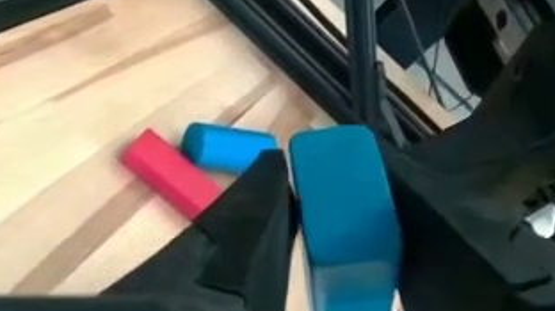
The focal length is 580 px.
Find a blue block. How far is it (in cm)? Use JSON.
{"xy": [351, 226], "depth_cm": 9.0}
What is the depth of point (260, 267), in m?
0.074
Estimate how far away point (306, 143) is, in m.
0.098
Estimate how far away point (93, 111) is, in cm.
36.6
